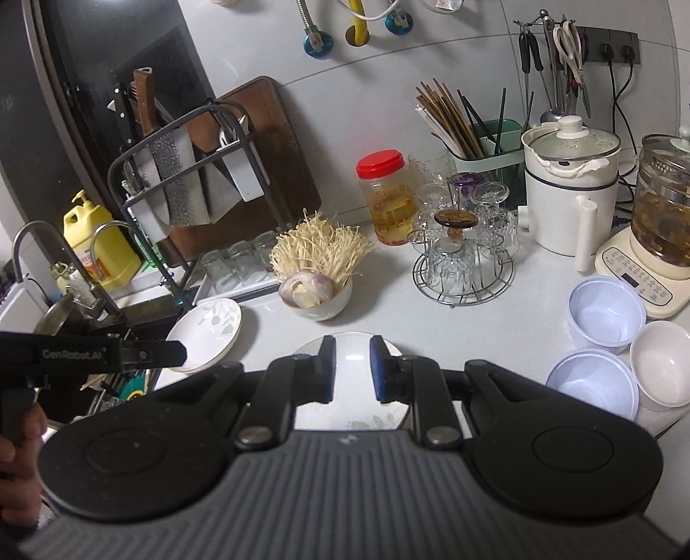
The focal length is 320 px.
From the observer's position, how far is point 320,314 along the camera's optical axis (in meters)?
0.48

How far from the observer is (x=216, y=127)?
491 mm

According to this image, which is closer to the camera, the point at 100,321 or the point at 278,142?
the point at 278,142

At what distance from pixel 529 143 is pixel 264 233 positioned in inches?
21.17

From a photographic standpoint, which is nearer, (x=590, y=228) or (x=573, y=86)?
(x=590, y=228)

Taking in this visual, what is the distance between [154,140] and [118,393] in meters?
0.63

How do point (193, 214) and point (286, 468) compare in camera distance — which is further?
point (193, 214)

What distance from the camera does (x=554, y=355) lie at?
13.30 inches

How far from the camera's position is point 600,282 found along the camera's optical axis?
1.128 ft

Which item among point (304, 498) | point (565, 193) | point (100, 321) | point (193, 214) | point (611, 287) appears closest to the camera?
point (304, 498)

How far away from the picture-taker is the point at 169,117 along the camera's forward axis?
44.3 centimetres

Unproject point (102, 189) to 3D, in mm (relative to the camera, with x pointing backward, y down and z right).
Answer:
(-789, -254, -805)

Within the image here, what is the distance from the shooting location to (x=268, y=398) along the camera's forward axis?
7.1 cm

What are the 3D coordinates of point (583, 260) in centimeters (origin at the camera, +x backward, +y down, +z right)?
(-38.5, -1.0, 34.8)

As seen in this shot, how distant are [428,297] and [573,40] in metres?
0.55

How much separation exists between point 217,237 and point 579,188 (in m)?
0.69

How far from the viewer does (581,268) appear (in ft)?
1.29

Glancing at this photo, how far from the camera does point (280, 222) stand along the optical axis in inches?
21.54

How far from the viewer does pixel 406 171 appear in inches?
22.83

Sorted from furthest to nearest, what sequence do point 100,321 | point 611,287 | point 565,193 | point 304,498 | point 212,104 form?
point 100,321 → point 212,104 → point 565,193 → point 611,287 → point 304,498

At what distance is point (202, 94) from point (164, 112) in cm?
17.3

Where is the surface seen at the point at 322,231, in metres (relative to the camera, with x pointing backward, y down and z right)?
(-0.527, -0.059, -0.045)

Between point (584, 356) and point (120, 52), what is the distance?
118.0 cm
